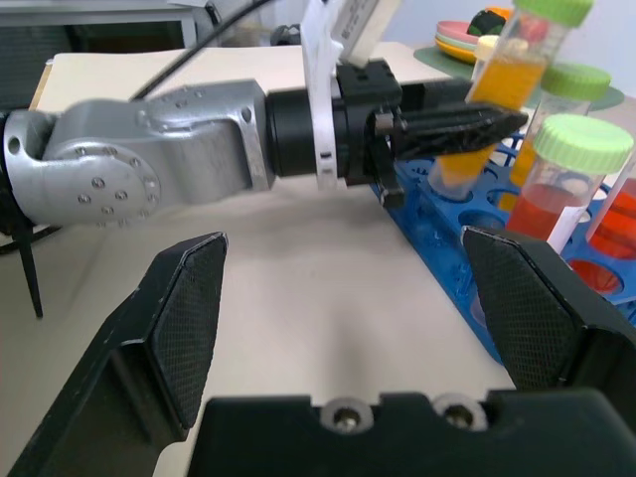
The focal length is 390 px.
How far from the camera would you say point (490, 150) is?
8.6 inches
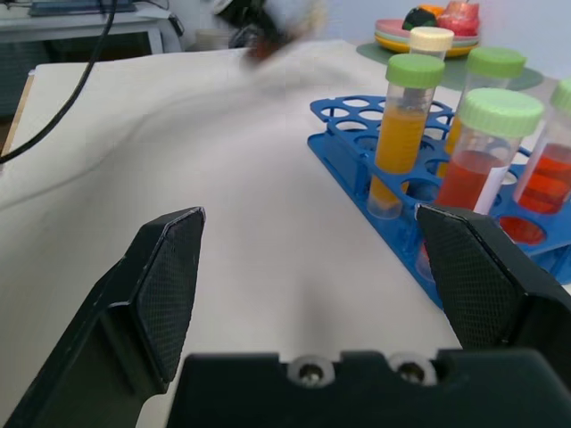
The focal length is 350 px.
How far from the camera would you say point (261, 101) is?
18.1 inches
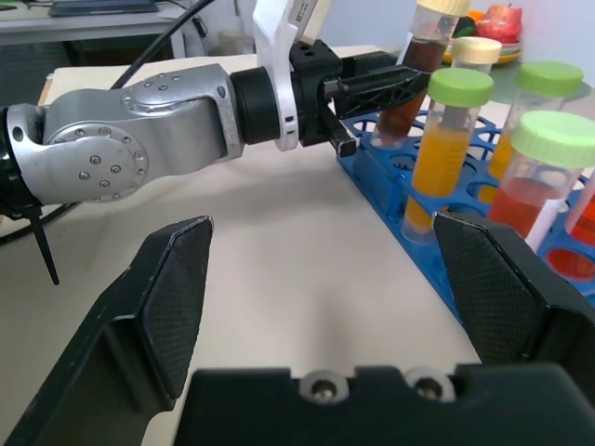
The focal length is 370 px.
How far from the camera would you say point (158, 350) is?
2.6 inches
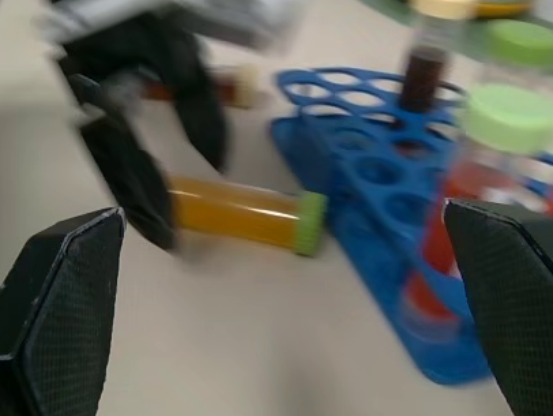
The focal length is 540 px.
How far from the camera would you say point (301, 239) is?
10.8 inches
